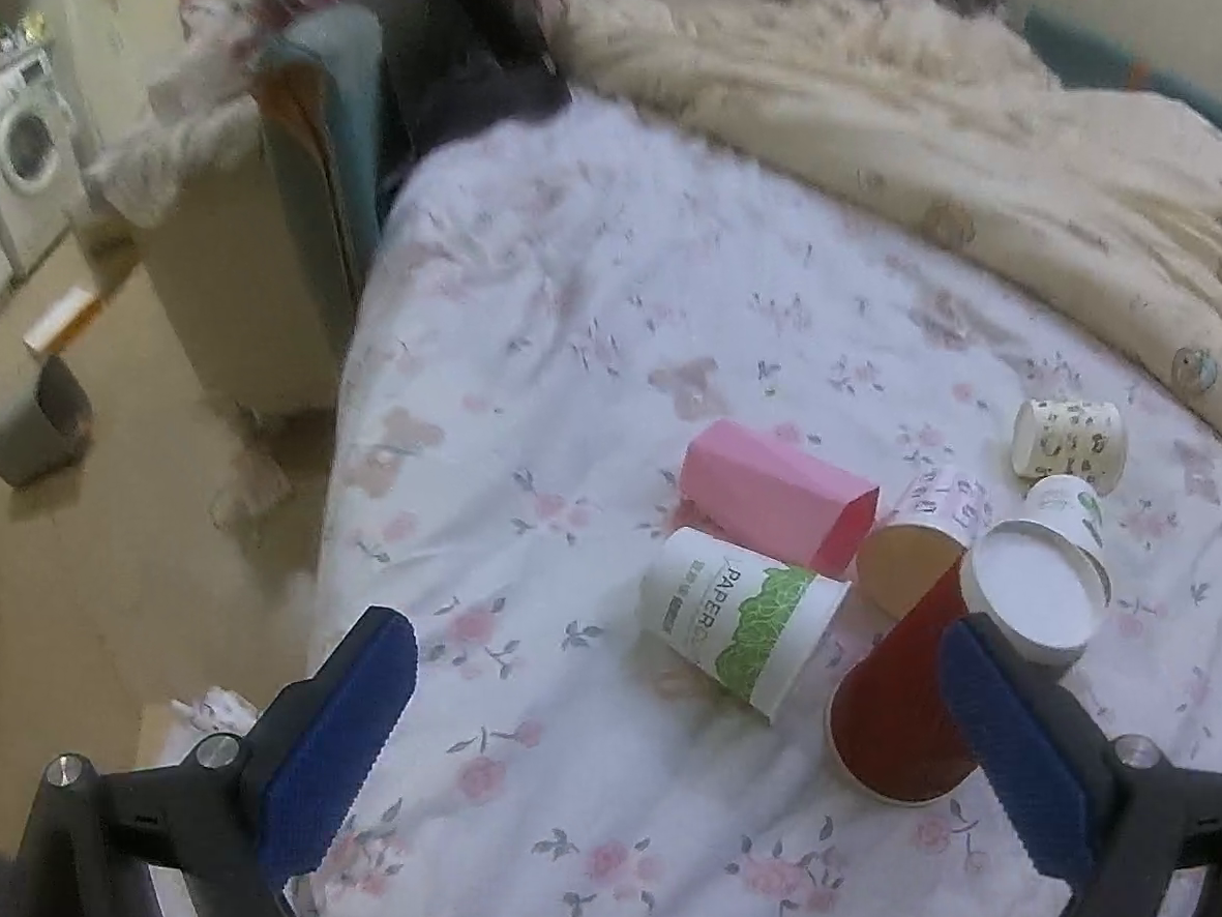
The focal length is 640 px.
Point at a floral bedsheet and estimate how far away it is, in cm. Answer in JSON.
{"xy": [570, 829], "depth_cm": 22.4}
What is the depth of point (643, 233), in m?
0.55
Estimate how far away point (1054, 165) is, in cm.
70.5
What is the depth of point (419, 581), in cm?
29.1
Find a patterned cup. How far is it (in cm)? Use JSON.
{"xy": [1060, 437], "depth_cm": 36.7}
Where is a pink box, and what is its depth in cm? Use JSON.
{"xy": [783, 502], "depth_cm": 30.5}
